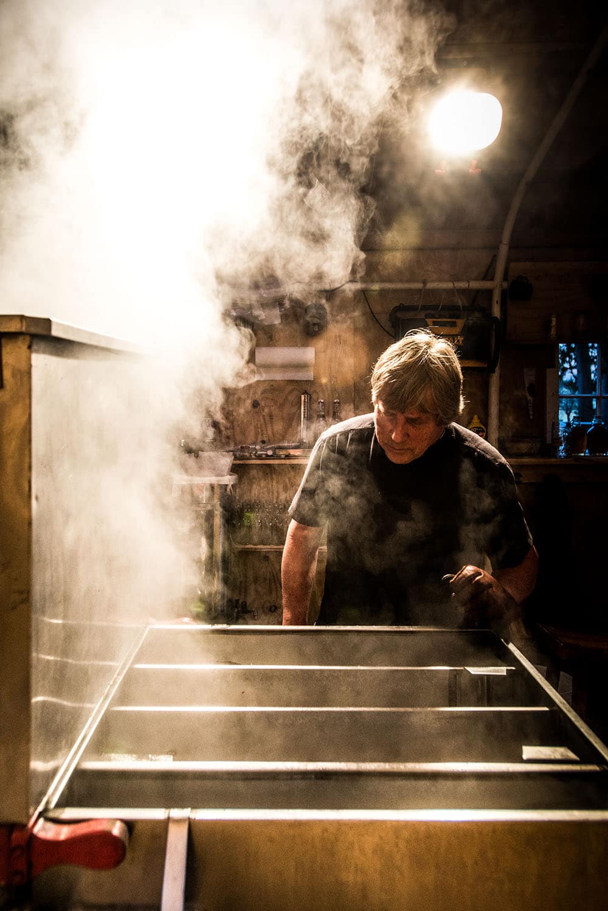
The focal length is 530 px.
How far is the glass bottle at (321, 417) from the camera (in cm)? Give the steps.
Edge pixels: (322, 399), (316, 439)
Actual size ≈ 34.4 cm
Size in pixels = √((322 − 316)² + (439 − 399)²) = 40 px
Depth = focal length × actual size / size in pixels = 530 × 34.4 / 40 = 455.8 cm
